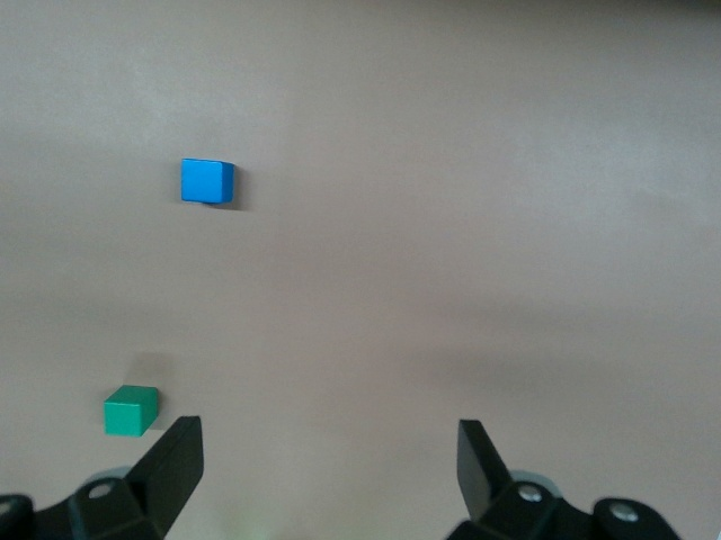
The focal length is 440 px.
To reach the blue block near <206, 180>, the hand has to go left.
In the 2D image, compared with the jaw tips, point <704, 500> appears lower.
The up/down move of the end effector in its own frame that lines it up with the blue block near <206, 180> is 12.6 centimeters up.
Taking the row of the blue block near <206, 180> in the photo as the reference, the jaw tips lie below it.
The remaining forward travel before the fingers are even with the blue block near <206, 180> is 36.8 centimeters.
